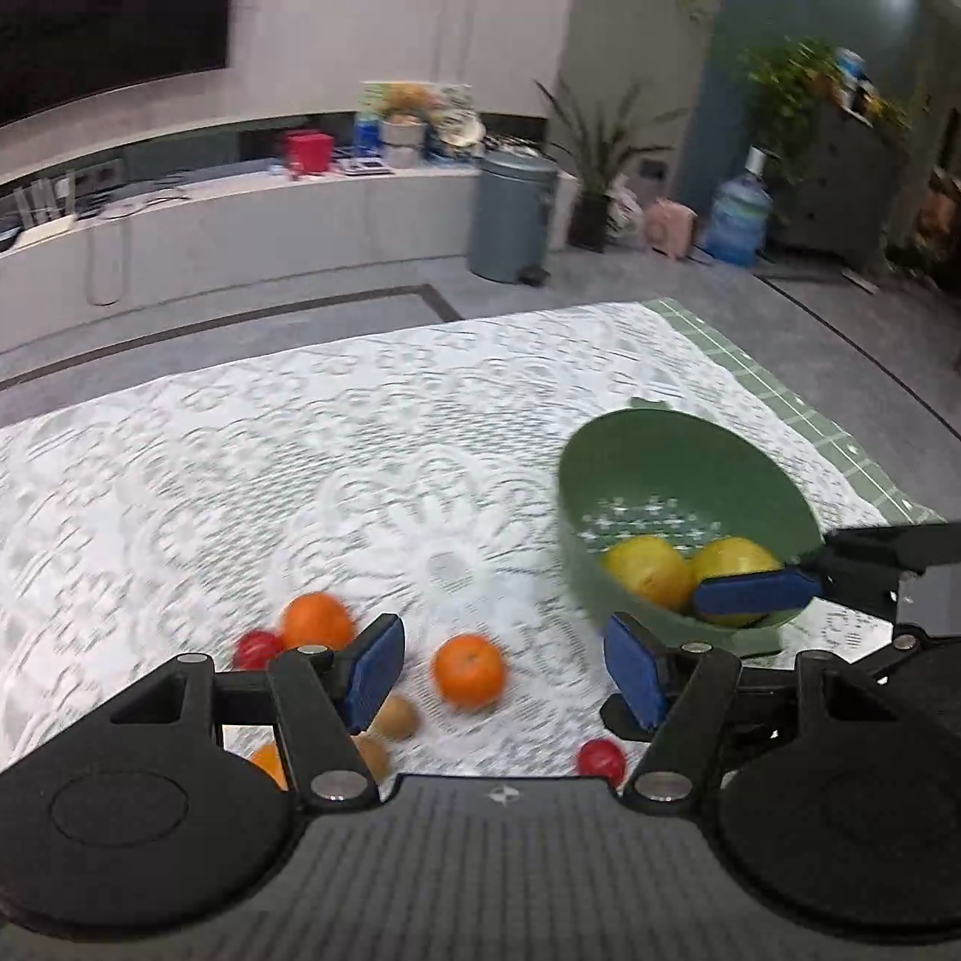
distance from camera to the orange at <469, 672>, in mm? About 296 mm.
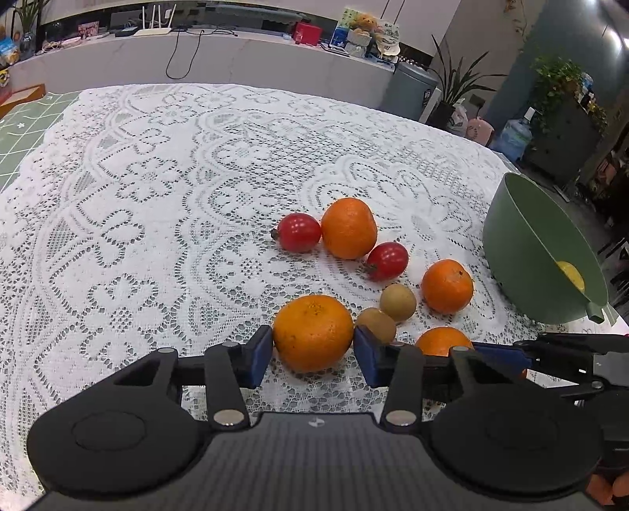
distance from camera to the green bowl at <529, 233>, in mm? About 211 mm.
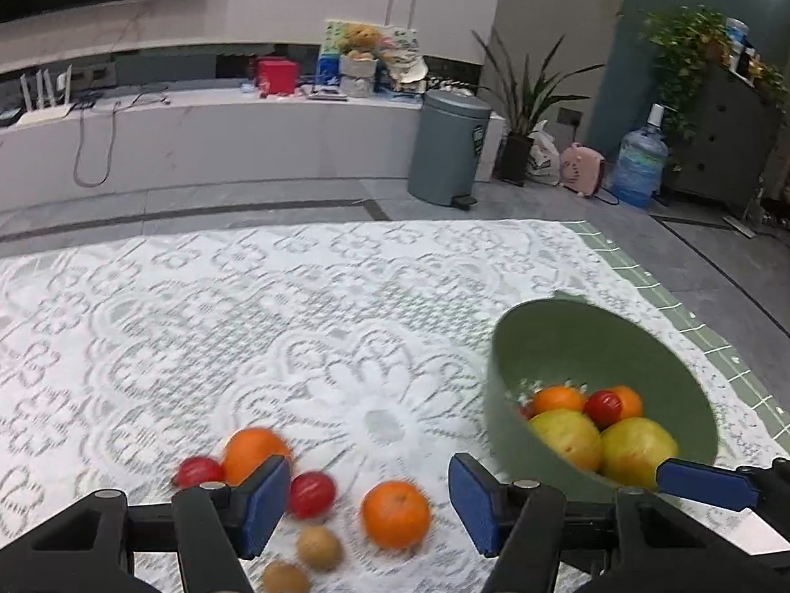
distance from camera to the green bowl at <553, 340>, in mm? About 403 mm.
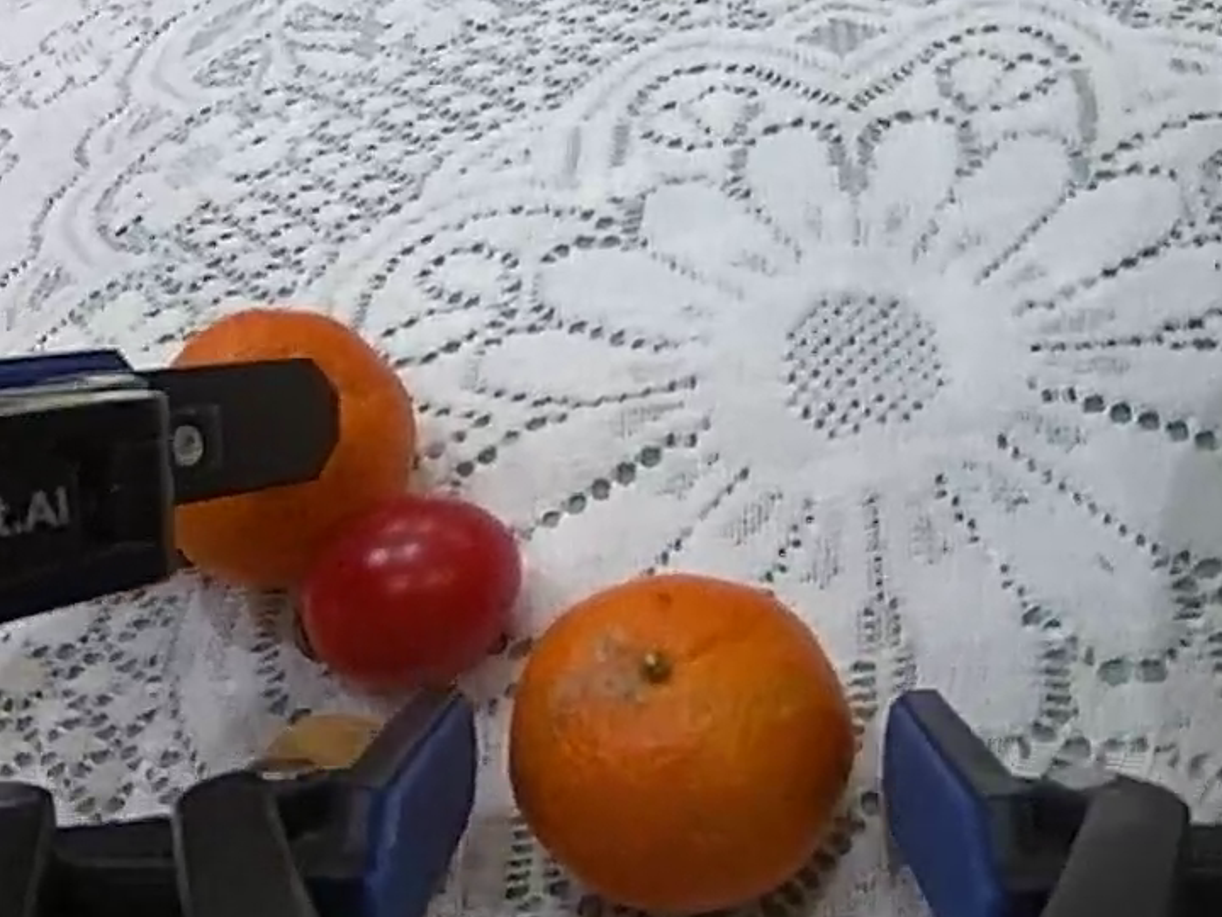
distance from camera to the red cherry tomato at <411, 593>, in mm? About 186 mm.
